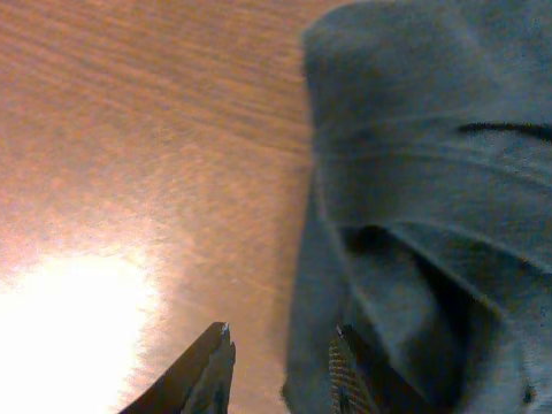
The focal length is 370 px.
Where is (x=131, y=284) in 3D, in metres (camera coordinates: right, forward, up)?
(-0.081, 0.210, -0.044)

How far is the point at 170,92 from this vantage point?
0.653 feet

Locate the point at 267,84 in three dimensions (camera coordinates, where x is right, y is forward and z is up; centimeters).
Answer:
(-0.4, 18.4, 6.1)

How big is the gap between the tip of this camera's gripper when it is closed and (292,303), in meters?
0.09

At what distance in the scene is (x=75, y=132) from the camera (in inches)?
8.54

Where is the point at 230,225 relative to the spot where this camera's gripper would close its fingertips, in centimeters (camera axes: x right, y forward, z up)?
(-2.4, 9.7, 2.5)

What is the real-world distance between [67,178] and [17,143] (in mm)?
44

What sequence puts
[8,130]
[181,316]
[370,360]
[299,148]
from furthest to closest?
[8,130] → [181,316] → [299,148] → [370,360]

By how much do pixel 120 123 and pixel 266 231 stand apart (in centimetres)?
10.3

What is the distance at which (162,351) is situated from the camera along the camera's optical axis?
20.6 centimetres

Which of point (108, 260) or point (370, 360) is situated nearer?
point (370, 360)

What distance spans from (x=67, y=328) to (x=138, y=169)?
107 mm

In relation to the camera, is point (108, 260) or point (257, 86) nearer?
point (257, 86)

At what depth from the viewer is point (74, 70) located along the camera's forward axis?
216mm

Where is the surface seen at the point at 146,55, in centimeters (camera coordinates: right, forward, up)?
(-7.0, 20.2, 8.2)

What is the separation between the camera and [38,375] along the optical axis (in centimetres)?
23.2

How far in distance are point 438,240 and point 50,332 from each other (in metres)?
0.23

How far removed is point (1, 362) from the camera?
9.44 inches

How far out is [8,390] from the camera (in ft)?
0.78

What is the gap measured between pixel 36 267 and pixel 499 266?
9.66 inches

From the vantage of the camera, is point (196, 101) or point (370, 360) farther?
point (196, 101)

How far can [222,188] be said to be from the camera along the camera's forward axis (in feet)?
0.63

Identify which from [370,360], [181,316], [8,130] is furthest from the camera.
[8,130]

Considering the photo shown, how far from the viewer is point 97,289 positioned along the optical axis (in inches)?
8.53

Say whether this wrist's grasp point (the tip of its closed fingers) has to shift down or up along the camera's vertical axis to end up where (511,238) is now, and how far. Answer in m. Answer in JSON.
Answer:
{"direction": "up", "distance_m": 0.026}

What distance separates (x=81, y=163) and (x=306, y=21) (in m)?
0.15

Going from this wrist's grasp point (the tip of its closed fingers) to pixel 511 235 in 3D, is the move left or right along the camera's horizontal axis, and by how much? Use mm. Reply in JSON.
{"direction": "right", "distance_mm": 59}
